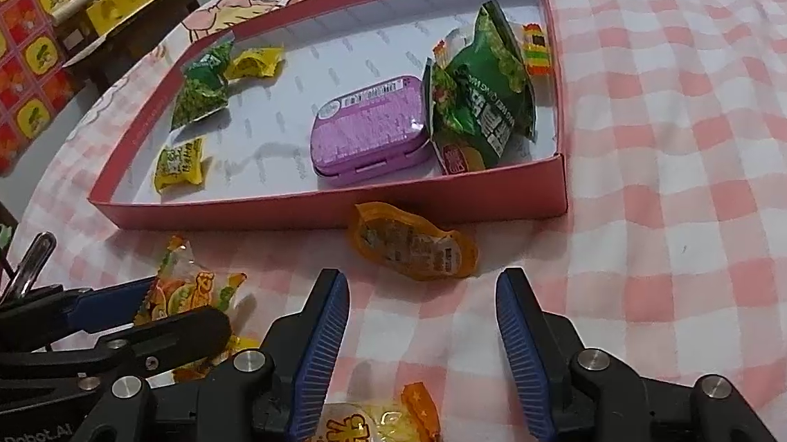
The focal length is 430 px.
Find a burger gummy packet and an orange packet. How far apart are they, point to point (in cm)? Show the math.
Burger gummy packet: pixel (185, 290), depth ≈ 15.6 cm
Orange packet: pixel (410, 241), depth ≈ 14.1 cm
Offset across the image ≈ 10.1 cm
Depth offset = 15.6 − 14.1 = 1.5 cm
Straight-line distance = √(offset across the image² + depth offset²) = √(10.1² + 1.5²) = 10.2 cm
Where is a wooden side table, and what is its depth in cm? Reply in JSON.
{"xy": [146, 10], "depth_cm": 96.2}
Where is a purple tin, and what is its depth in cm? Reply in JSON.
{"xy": [371, 135], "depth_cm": 18.2}
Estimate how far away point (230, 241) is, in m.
0.19
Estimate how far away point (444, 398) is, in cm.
11.9
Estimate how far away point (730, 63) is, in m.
0.16
